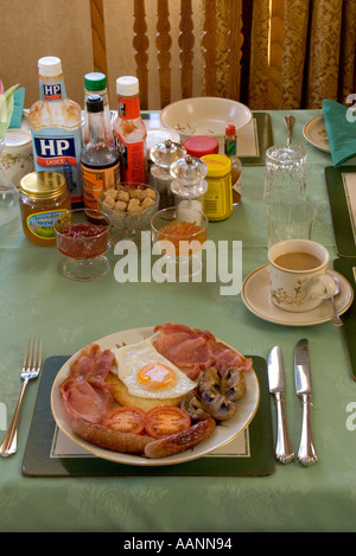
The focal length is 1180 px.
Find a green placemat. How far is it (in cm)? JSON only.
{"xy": [106, 467], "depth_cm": 139.9}
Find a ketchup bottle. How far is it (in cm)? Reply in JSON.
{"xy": [129, 130], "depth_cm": 181.7}
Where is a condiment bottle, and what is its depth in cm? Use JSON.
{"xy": [57, 128], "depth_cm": 179.6}
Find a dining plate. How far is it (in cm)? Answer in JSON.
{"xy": [139, 460], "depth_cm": 136.5}
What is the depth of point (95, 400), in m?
1.454
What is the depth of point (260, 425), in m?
1.445
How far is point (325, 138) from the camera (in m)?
2.078
